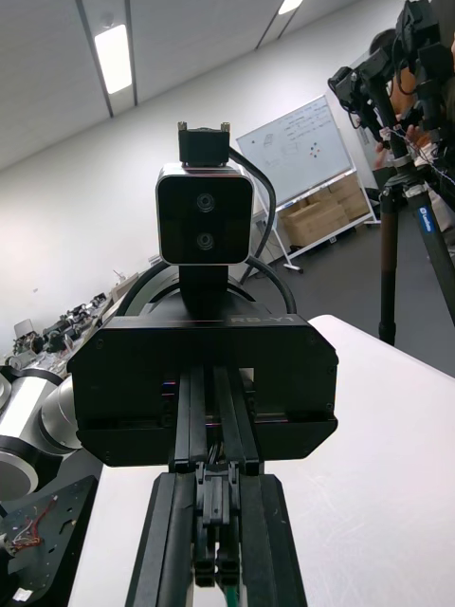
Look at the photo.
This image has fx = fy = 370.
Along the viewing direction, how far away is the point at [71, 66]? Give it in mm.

3458 mm

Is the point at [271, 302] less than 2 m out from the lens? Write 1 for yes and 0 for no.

0

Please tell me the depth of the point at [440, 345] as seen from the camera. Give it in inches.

80.1 in

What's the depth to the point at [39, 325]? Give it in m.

4.776 m

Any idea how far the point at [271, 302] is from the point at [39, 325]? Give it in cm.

300.1 cm

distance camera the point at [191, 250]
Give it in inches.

6.8 in

